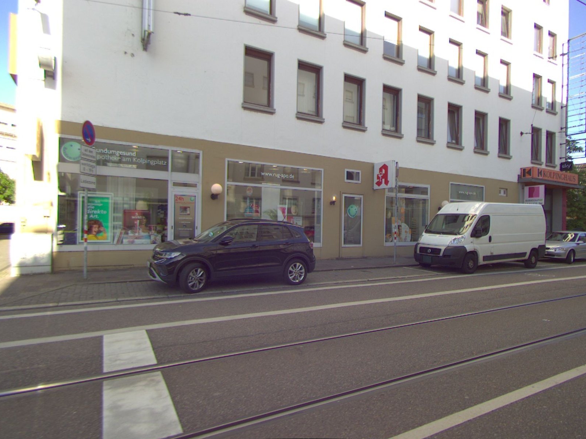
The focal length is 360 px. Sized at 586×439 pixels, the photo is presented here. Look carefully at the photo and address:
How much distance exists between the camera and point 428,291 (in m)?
7.95

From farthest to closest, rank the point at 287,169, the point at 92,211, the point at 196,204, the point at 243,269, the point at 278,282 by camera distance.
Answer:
1. the point at 287,169
2. the point at 196,204
3. the point at 92,211
4. the point at 278,282
5. the point at 243,269

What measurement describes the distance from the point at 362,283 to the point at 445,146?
11.4 m

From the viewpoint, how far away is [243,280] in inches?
359

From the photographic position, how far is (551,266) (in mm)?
13223

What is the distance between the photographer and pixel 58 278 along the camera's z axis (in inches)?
335

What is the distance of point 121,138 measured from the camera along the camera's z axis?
35.1 feet

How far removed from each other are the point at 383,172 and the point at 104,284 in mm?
10513

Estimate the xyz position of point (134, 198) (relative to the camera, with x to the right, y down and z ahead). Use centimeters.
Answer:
(-493, -64, 1147)

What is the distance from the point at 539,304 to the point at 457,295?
1472 mm

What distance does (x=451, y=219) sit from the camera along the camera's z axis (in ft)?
45.6

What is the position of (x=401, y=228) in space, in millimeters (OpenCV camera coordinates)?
(5067, 389, 16628)

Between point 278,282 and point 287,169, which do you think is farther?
point 287,169

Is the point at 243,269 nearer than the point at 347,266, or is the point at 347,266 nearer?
the point at 243,269

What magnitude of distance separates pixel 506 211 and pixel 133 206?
13.0 m

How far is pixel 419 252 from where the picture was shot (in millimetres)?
12554

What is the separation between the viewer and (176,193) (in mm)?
11441

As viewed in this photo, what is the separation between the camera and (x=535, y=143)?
21.6 m

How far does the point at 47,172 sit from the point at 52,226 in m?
1.39

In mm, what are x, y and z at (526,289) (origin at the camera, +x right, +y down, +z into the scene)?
(5485, 1592, 8221)

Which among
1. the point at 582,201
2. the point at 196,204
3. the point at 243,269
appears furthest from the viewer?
the point at 582,201

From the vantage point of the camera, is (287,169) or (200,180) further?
(287,169)

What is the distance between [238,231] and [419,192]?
998cm
